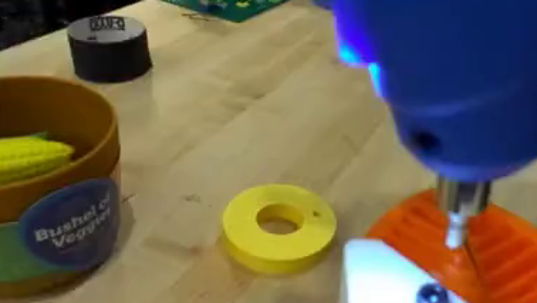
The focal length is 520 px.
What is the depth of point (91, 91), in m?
0.371
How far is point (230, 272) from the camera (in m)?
0.375
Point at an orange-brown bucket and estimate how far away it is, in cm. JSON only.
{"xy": [6, 219], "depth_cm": 28.7}
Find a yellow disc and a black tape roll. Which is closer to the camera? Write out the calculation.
Yellow disc: pixel (279, 226), depth ≈ 41.6 cm
Black tape roll: pixel (108, 46), depth ≈ 56.4 cm
Comparison: 41.6 < 56.4
Answer: yellow disc
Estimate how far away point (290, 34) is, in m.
0.759
